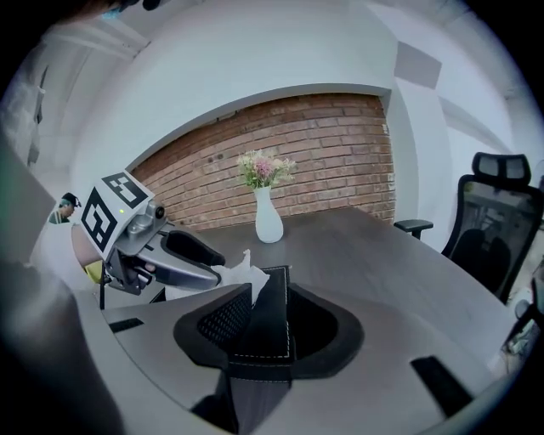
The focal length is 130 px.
Input: How much distance separates the camera from the point at (350, 174)? Roughly is fine.
Output: 0.65 meters
Input: How much distance separates the camera from the point at (210, 175)? Roughly is fine.
Output: 0.74 meters
Input: How much distance separates the camera from the point at (201, 138)? Roughly is fine.
Output: 0.67 meters
